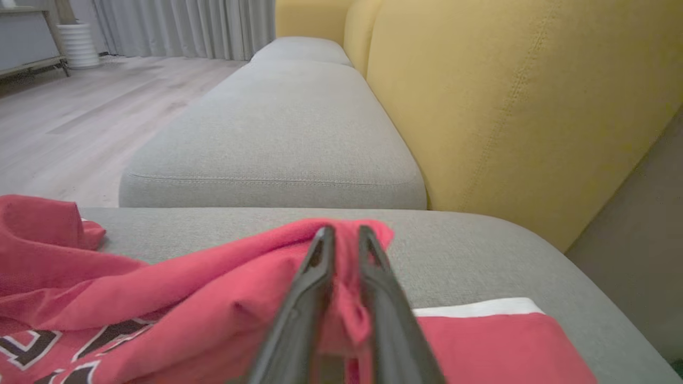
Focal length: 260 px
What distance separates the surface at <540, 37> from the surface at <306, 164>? 36.6 cm.
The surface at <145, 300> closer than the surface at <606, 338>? Yes.
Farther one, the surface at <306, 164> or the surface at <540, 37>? The surface at <306, 164>.
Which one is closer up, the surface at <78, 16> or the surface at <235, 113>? The surface at <235, 113>.
